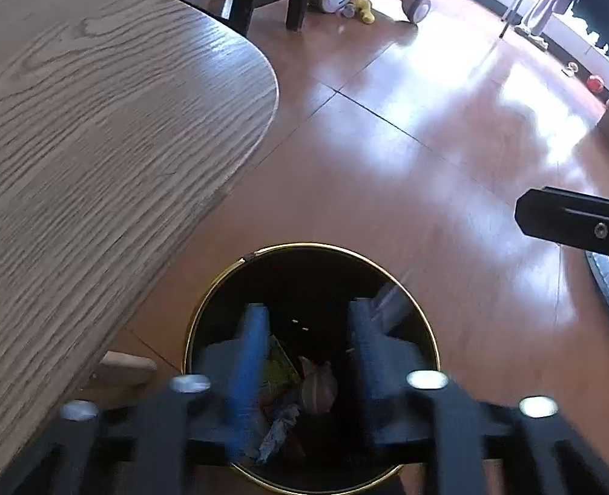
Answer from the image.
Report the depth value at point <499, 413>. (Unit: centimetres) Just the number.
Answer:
6.9
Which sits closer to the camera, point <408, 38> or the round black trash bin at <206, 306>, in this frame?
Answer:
round black trash bin at <206, 306>
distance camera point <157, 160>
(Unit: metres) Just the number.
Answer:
0.151
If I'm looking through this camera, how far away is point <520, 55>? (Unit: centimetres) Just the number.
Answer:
181.9
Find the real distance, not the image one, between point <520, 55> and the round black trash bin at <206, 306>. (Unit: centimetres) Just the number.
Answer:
242.9
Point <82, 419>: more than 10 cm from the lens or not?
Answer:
no
